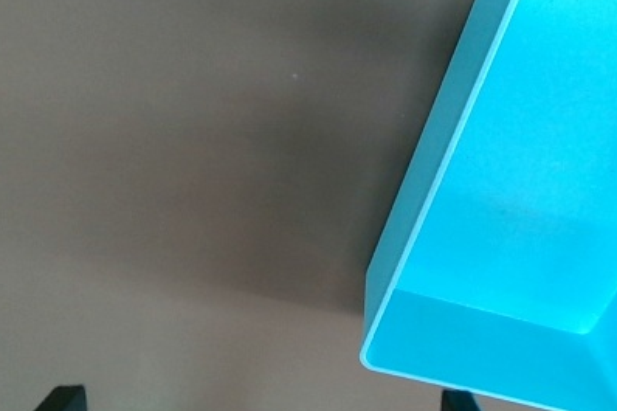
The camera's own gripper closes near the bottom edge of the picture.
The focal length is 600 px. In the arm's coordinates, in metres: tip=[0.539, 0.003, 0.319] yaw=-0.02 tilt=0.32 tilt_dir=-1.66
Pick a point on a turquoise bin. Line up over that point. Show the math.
Turquoise bin: pixel (600, 196)
Going straight down, the gripper lands at: (300, 86)
Offset right in the picture ≈ 0.245 m
Offset up in the picture ≈ -0.091 m
Picture right, in the arm's axes = (cos(yaw), sin(yaw)) = (cos(-0.02), sin(-0.02)) = (1.000, -0.020)
Picture up, in the arm's axes = (-sin(yaw), cos(yaw)) = (0.020, 1.000)
Move = offset right × picture right + offset up × picture up = 0.245 × (1.000, -0.020) + (-0.091) × (0.020, 1.000) = (0.243, -0.096) m
Target = tip + move = (0.539, 0.003) + (0.243, -0.096) = (0.782, -0.093) m
Distance to move = √(0.243² + (-0.096)²) = 0.261 m
Lined up before moving (within 0.02 m)? 0.261 ≥ 0.02, so no
